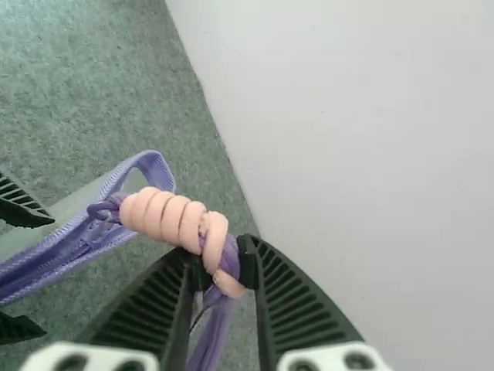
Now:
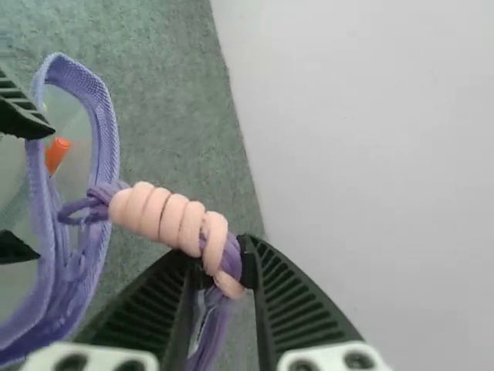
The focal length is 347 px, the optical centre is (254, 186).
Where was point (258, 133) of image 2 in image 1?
[239, 140]
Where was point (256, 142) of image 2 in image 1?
[238, 150]
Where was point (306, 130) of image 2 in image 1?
[284, 130]
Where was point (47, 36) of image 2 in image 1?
[18, 79]
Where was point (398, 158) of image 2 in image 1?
[374, 144]
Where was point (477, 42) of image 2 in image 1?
[429, 23]
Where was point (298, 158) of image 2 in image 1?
[280, 158]
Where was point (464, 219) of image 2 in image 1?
[445, 193]
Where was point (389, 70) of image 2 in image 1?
[352, 62]
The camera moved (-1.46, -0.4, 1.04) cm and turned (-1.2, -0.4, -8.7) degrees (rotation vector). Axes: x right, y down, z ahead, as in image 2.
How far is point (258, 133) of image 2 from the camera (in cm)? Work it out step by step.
Match in image 1: (239, 140)
Lens distortion: small
Corrected for the turn = (239, 140) rotated by (1.2, 0.4, 8.7) degrees = (249, 131)
Parallax in x = 249 - 258 = -9 px, too small to triangulate
Depth by eye: about 55.0 cm
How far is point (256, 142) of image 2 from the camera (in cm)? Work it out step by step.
Match in image 1: (238, 150)
Lens distortion: small
Corrected for the turn = (238, 150) rotated by (1.2, 0.4, 8.7) degrees = (247, 141)
Parallax in x = 247 - 256 = -9 px, too small to triangulate
Depth by eye: about 55.6 cm
